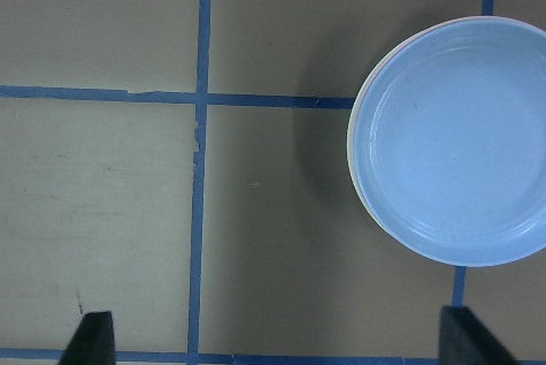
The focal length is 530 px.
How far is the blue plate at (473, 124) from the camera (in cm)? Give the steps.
Real size ≈ 20.7 cm
Edge pixels: (472, 17), (472, 265)
Apparent size = 265 - 17 = 248 px
Distance = focal length · real size / apparent size = 530 · 20.7 / 248 = 44.2 cm
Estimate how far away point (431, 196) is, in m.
0.467
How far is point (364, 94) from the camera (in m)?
0.439
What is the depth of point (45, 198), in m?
0.470
